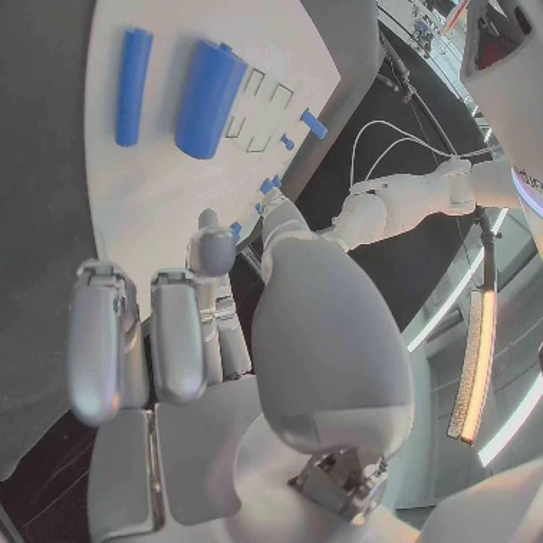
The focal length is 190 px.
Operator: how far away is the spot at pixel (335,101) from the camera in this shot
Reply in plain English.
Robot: Somewhere near 36.1 cm.
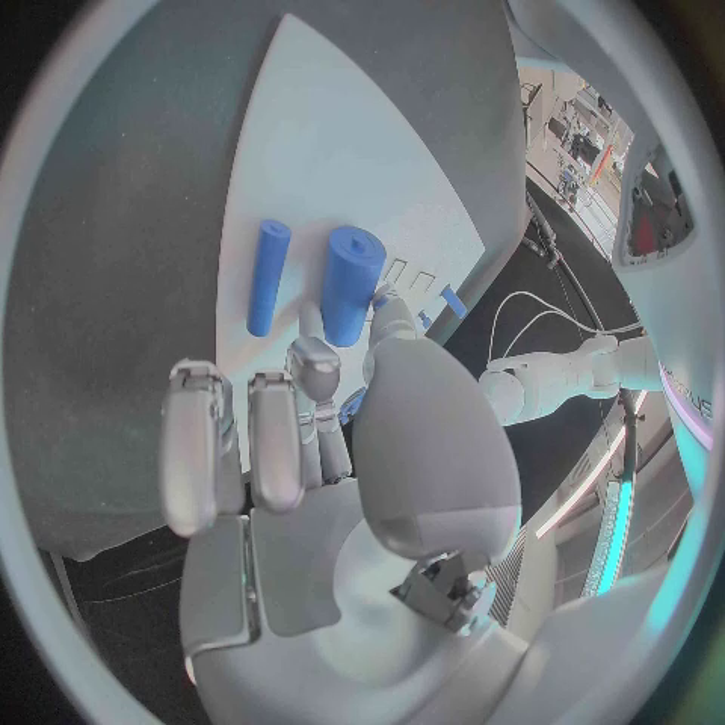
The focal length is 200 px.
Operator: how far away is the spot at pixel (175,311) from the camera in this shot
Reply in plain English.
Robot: Somewhere near 7.9 cm.
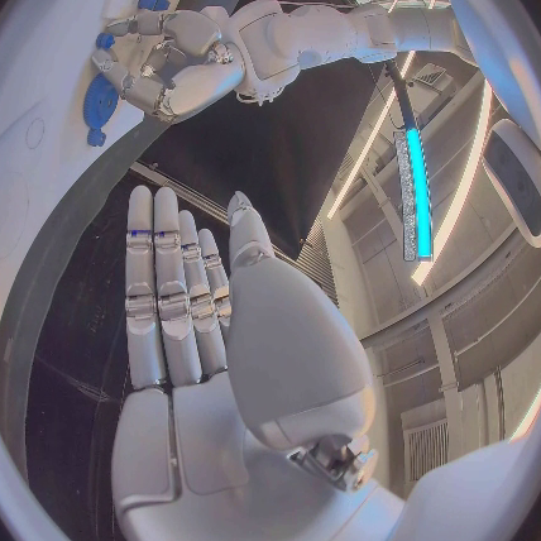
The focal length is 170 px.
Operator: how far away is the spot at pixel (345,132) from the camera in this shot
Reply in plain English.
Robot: Somewhere near 88.2 cm.
